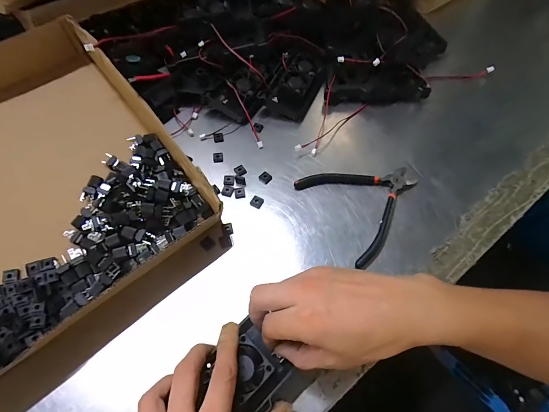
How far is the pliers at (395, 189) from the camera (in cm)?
38.2
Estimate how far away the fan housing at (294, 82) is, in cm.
46.9
